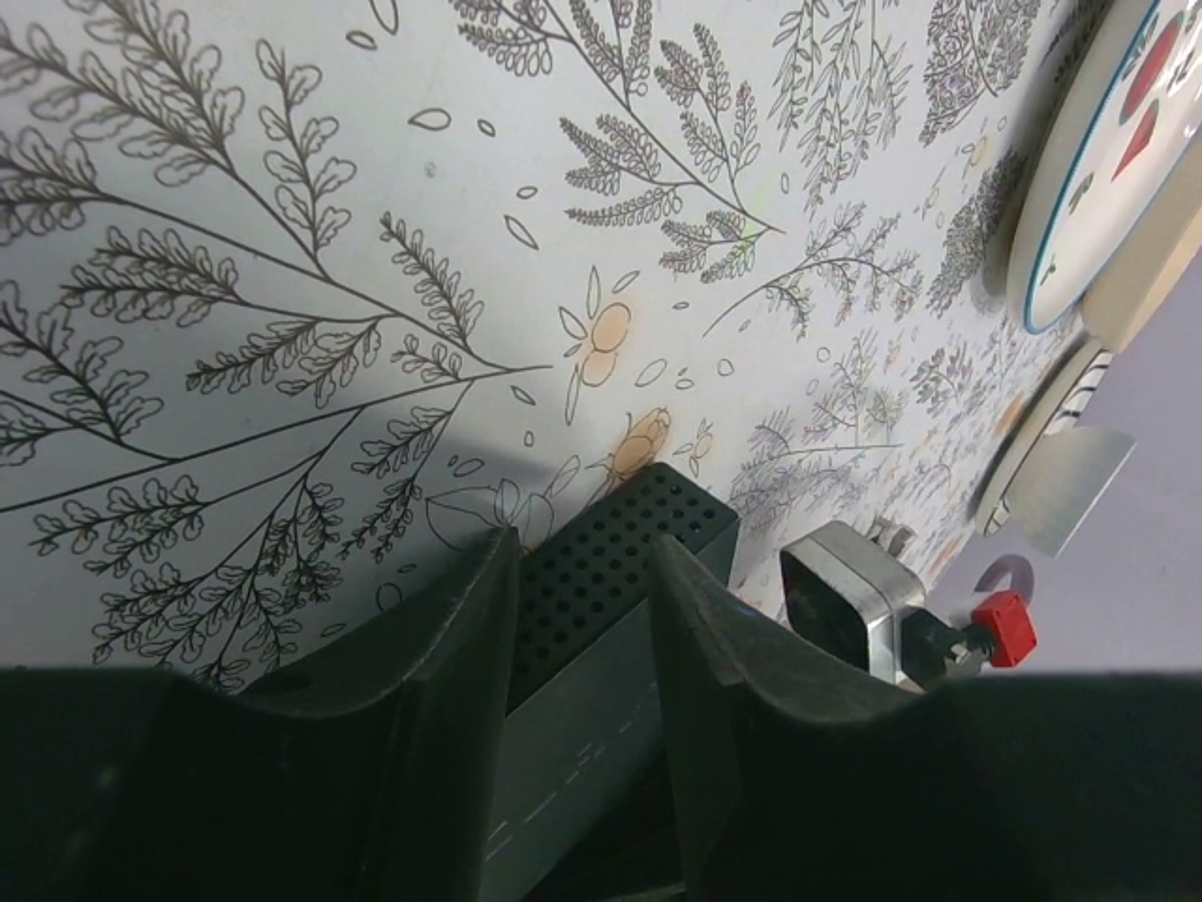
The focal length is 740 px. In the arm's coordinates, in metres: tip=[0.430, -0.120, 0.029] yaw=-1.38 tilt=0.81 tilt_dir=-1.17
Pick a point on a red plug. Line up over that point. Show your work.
Red plug: at (1003, 624)
Where the gripper would land: (538, 516)
Gap right in the picture ≈ 0.102 m
Gap up in the picture ≈ -0.061 m
Picture right, in the arm's axes = (cos(yaw), sin(yaw)) = (cos(-1.38), sin(-1.38)) = (0.190, -0.982)
Picture up, in the arm's axes = (-sin(yaw), cos(yaw)) = (0.982, 0.190)
Move = gap right × picture right + gap up × picture up = 0.102 × (0.190, -0.982) + (-0.061) × (0.982, 0.190) = (-0.041, -0.112) m
Target = tip + move = (0.430, -0.120) + (-0.041, -0.112) = (0.389, -0.232) m
Length of the move = √((-0.041)² + (-0.112)²) = 0.119 m
Lined up before moving (within 0.02 m)? 0.119 ≥ 0.02, so no
